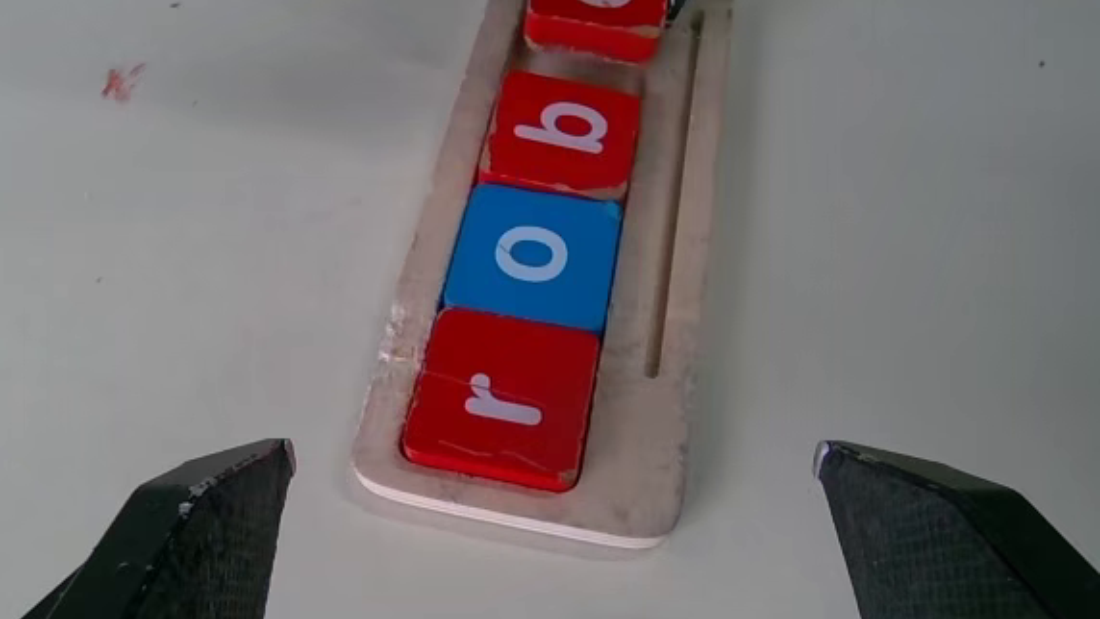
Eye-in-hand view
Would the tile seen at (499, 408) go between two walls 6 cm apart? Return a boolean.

true

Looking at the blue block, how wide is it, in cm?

Roughly 3.0 cm.

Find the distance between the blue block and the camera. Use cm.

Estimated at 14.6 cm.

